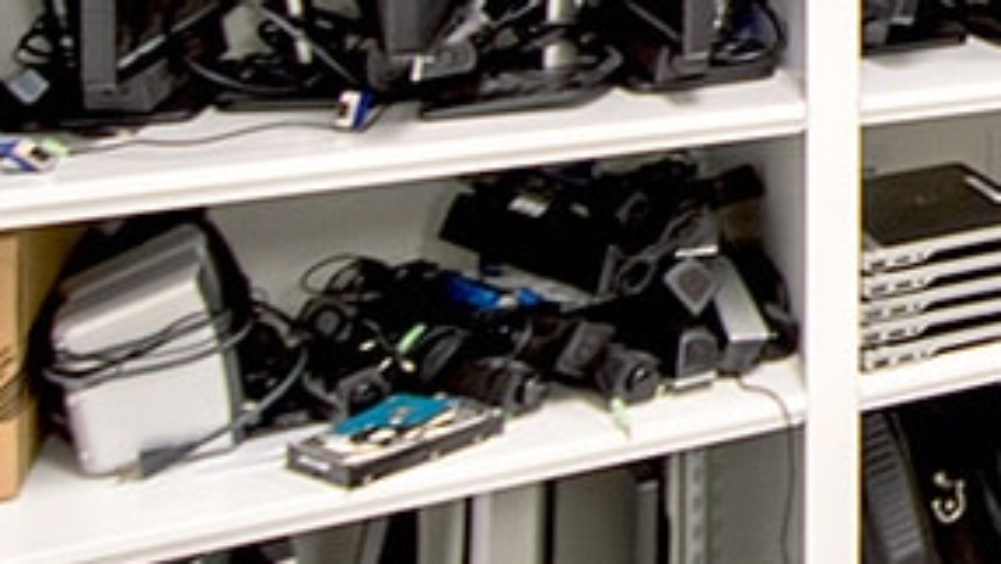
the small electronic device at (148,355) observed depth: 201.5 cm
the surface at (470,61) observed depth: 208.3 cm
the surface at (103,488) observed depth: 200.0 cm
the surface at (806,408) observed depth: 218.8 cm
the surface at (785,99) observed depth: 215.3 cm
